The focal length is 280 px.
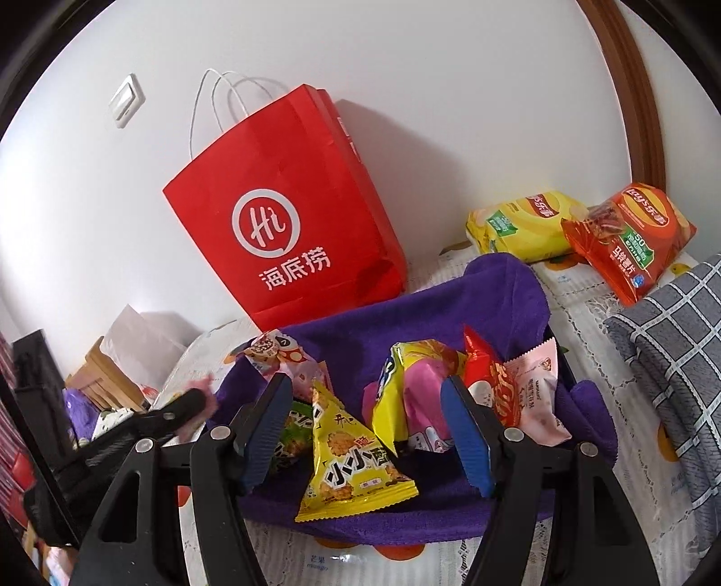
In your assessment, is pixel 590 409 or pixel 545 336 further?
pixel 545 336

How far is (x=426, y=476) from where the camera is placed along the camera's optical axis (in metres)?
0.155

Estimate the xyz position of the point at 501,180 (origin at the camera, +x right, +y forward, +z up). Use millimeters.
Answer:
(195, 338, 182)

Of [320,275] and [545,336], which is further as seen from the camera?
[320,275]

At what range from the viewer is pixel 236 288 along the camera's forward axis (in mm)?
349

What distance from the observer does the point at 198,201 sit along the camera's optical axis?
0.888 feet

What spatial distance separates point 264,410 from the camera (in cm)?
8.8

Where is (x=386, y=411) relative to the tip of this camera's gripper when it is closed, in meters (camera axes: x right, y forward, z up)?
(0.011, 0.026, -0.025)

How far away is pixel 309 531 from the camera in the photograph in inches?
5.31

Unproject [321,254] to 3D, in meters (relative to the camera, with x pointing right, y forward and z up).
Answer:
(-0.050, 0.305, 0.058)

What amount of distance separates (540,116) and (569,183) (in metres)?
0.118

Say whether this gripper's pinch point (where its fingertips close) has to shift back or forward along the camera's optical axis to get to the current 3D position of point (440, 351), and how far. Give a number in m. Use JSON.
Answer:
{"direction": "forward", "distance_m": 0.039}

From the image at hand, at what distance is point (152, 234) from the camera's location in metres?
0.425

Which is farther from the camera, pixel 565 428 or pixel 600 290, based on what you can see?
pixel 600 290

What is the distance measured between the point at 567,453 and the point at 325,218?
280 millimetres

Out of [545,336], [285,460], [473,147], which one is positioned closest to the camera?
[545,336]

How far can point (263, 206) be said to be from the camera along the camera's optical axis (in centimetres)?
27.2

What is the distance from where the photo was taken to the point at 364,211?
0.276 meters

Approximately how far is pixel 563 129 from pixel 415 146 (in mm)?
239

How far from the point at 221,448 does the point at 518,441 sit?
3.48 inches

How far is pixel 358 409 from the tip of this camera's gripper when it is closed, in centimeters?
11.2

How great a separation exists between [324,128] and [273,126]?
5.3cm

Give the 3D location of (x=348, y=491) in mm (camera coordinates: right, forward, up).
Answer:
(-10, 128, -100)

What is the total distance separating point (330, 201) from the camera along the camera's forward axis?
0.883 feet

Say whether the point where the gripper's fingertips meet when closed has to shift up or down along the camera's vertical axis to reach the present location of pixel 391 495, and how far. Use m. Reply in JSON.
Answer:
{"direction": "down", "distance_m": 0.065}

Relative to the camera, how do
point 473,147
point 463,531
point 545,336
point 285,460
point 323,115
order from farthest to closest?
1. point 473,147
2. point 323,115
3. point 285,460
4. point 545,336
5. point 463,531

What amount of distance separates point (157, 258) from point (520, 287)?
0.626 m
